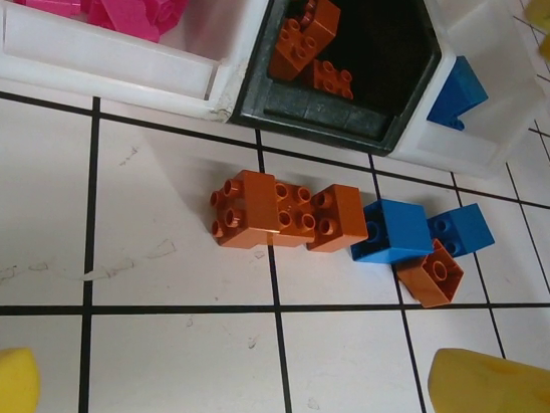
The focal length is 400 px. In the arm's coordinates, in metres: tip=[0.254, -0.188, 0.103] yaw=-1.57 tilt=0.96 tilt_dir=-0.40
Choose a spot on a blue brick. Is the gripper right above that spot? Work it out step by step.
Blue brick: pixel (462, 230)
Where the gripper would land: (124, 377)
Gap right in the image ≈ 0.212 m
Gap up in the image ≈ 0.095 m
Image right, in the arm's axes = (cos(yaw), sin(yaw)) = (cos(-1.57), sin(-1.57)) = (0.001, -1.000)
Image up, in the arm's axes = (-sin(yaw), cos(yaw)) = (1.000, 0.001)
Move = gap right × image right + gap up × image up = 0.212 × (0.001, -1.000) + 0.095 × (1.000, 0.001) = (0.095, -0.212) m
Target = tip + move = (0.254, -0.188) + (0.095, -0.212) = (0.349, -0.400) m
Distance to move = √(0.095² + (-0.212)²) = 0.232 m
Lined up (within 0.02 m)? 0.232 ≥ 0.02, so no
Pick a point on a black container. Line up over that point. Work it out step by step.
Black container: pixel (385, 44)
Where the gripper would land: (124, 377)
Gap right in the image ≈ 0.138 m
Gap up in the image ≈ 0.207 m
Image right, in the arm's axes = (cos(yaw), sin(yaw)) = (cos(-1.57), sin(-1.57)) = (0.001, -1.000)
Image up, in the arm's axes = (-sin(yaw), cos(yaw)) = (1.000, 0.001)
Move = gap right × image right + gap up × image up = 0.138 × (0.001, -1.000) + 0.207 × (1.000, 0.001) = (0.207, -0.138) m
Target = tip + move = (0.254, -0.188) + (0.207, -0.138) = (0.461, -0.326) m
Distance to move = √(0.207² + (-0.138)²) = 0.249 m
Lined up before the move (within 0.02 m)? 0.249 ≥ 0.02, so no
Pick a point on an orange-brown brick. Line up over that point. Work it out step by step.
Orange-brown brick: pixel (245, 203)
Where the gripper would land: (124, 377)
Gap right in the image ≈ 0.042 m
Gap up in the image ≈ 0.079 m
Image right, in the arm's axes = (cos(yaw), sin(yaw)) = (cos(-1.57), sin(-1.57)) = (0.001, -1.000)
Image up, in the arm's axes = (-sin(yaw), cos(yaw)) = (1.000, 0.001)
Move = gap right × image right + gap up × image up = 0.042 × (0.001, -1.000) + 0.079 × (1.000, 0.001) = (0.079, -0.042) m
Target = tip + move = (0.254, -0.188) + (0.079, -0.042) = (0.333, -0.230) m
Distance to move = √(0.079² + (-0.042)²) = 0.089 m
Lined up before the move (within 0.02 m)? 0.089 ≥ 0.02, so no
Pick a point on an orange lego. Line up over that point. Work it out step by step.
Orange lego: pixel (339, 213)
Where the gripper would land: (124, 377)
Gap right in the image ≈ 0.102 m
Gap up in the image ≈ 0.085 m
Image right, in the arm's axes = (cos(yaw), sin(yaw)) = (cos(-1.57), sin(-1.57)) = (0.001, -1.000)
Image up, in the arm's axes = (-sin(yaw), cos(yaw)) = (1.000, 0.001)
Move = gap right × image right + gap up × image up = 0.102 × (0.001, -1.000) + 0.085 × (1.000, 0.001) = (0.085, -0.102) m
Target = tip + move = (0.254, -0.188) + (0.085, -0.102) = (0.339, -0.290) m
Distance to move = √(0.085² + (-0.102)²) = 0.133 m
Lined up before the move (within 0.02 m)? 0.133 ≥ 0.02, so no
